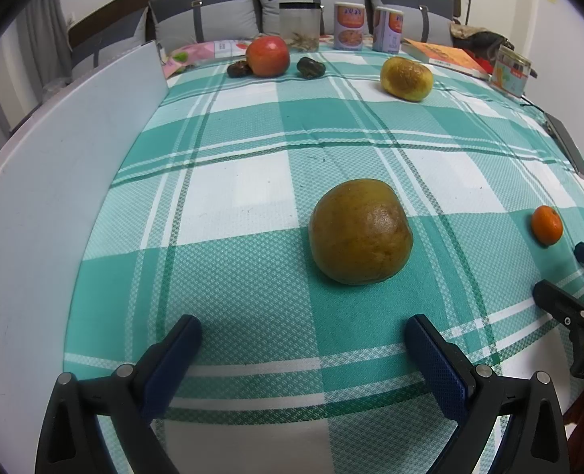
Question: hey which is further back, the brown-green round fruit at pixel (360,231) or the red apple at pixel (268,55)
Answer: That would be the red apple.

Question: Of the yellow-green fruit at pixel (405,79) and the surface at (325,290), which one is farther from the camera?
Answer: the yellow-green fruit at pixel (405,79)

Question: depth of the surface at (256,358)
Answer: It's 4.0in away.

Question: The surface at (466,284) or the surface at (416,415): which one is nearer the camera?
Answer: It's the surface at (416,415).

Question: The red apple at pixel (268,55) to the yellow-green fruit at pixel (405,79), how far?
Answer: The distance is about 7.0in.

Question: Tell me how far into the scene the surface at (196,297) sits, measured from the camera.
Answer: Looks like 4.7in.

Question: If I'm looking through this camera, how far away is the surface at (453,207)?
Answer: About 5.7in from the camera.

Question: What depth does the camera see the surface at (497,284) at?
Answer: About 4.3in.

